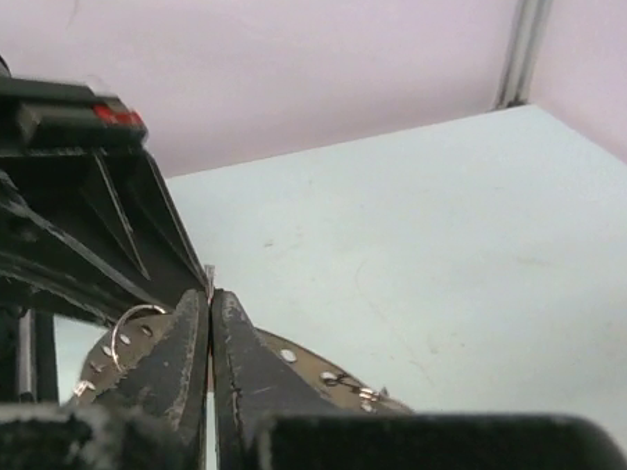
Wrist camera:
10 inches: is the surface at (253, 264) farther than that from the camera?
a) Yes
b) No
a)
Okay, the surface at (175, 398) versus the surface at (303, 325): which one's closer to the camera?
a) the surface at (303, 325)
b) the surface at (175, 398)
b)
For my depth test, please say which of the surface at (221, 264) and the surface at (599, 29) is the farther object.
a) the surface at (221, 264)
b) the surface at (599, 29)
b)
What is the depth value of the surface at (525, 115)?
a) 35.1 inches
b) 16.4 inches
a)
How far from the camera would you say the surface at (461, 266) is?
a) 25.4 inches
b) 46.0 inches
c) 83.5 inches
a)
